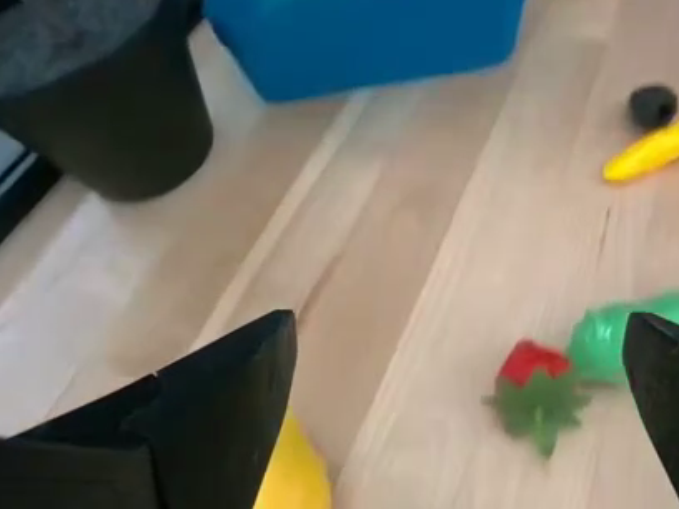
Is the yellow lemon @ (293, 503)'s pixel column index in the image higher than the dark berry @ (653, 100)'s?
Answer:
no
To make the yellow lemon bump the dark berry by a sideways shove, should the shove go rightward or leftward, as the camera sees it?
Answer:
rightward
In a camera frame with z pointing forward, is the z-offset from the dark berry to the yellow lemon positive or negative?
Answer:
negative
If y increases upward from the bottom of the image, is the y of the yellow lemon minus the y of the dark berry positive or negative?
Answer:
negative
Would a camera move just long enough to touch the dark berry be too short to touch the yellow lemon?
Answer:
no
